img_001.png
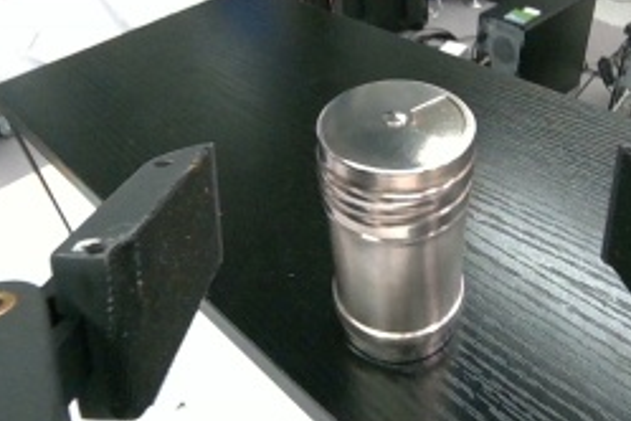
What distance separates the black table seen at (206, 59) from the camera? 344 mm
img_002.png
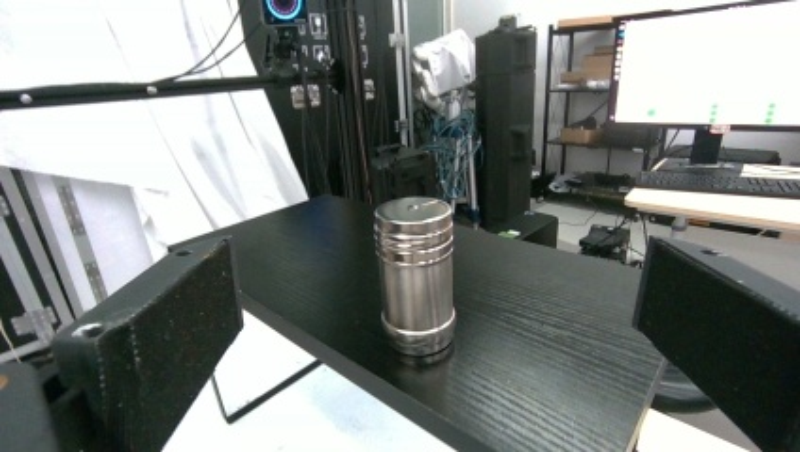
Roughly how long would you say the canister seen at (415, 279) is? 91 mm
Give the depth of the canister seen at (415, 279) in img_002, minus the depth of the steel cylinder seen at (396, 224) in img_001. 72 mm
